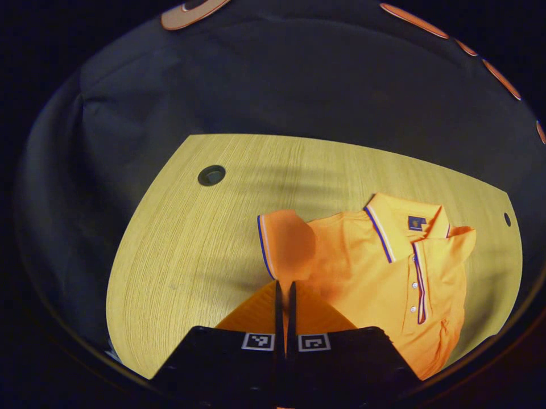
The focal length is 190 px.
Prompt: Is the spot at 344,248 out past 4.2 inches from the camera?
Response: Yes

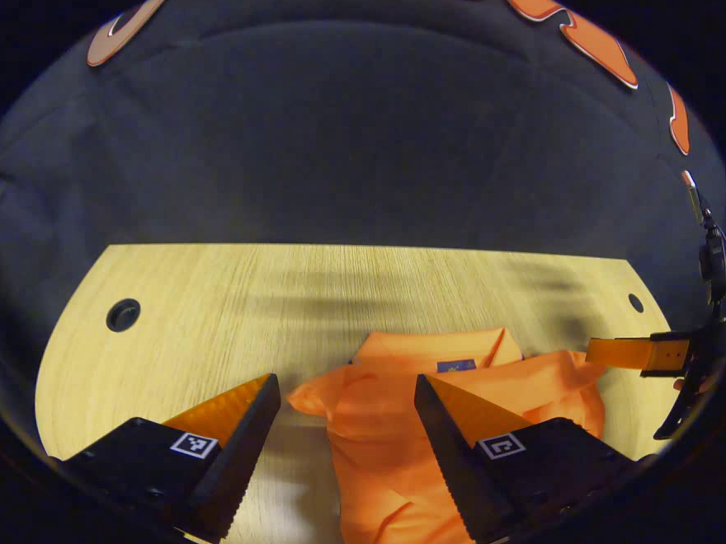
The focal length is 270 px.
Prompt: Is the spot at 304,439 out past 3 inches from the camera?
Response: Yes

